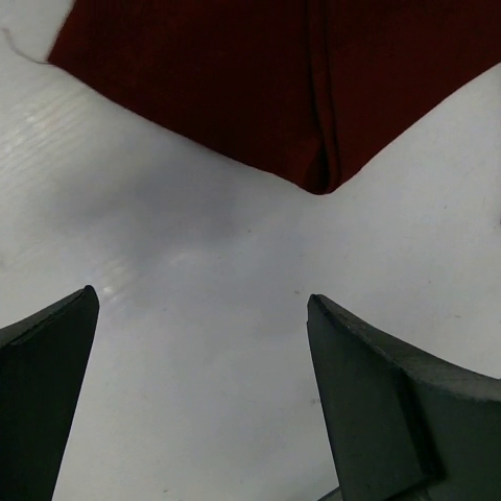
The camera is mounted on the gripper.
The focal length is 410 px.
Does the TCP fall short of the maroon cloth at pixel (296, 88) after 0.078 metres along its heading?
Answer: Yep
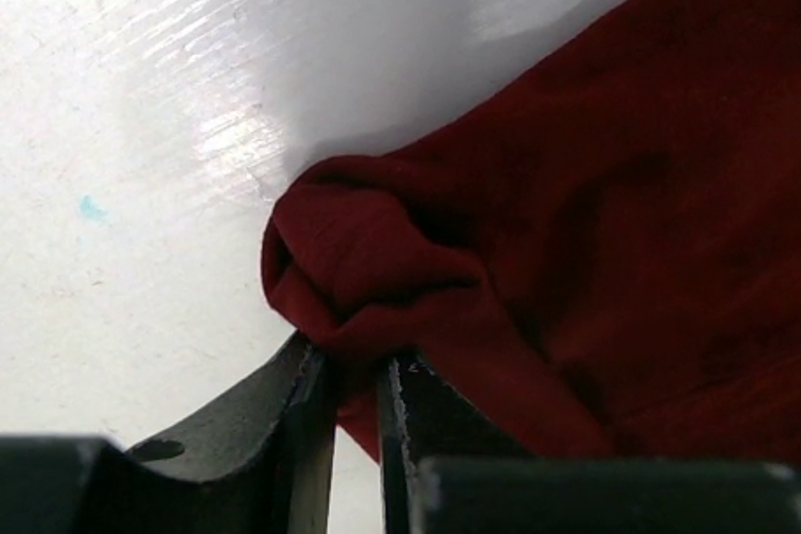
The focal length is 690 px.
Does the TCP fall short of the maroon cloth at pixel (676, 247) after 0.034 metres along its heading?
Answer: Nope
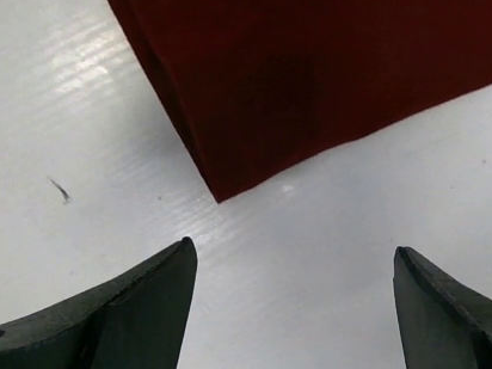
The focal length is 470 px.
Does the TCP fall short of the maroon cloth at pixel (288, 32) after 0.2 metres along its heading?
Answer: Nope
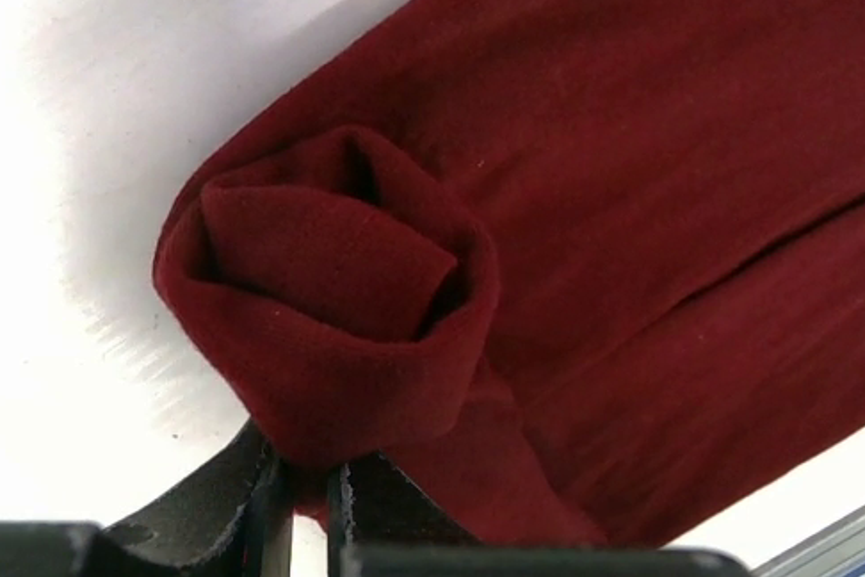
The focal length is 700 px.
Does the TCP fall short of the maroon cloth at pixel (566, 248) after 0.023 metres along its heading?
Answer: Yep
